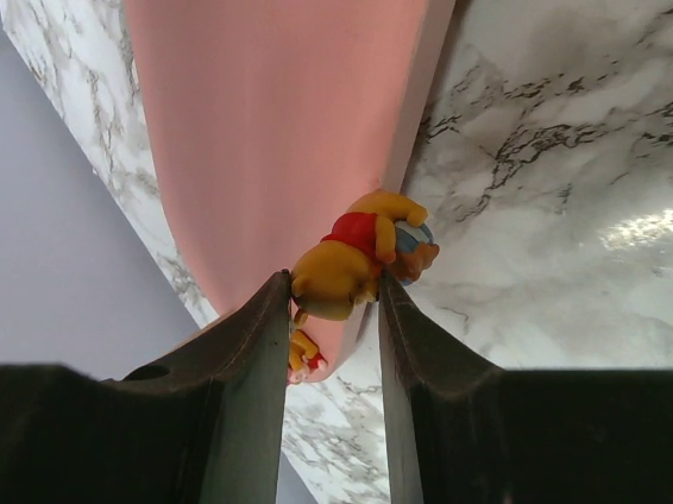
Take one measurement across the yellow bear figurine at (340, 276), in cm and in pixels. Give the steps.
Real size ≈ 5.4 cm
Edges: (295, 323), (412, 202)
Size in pixels = sqrt((412 - 295)^2 + (323 - 202)^2) = 168 px
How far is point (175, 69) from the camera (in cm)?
23.6
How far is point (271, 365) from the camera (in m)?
0.102
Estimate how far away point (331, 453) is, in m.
0.436
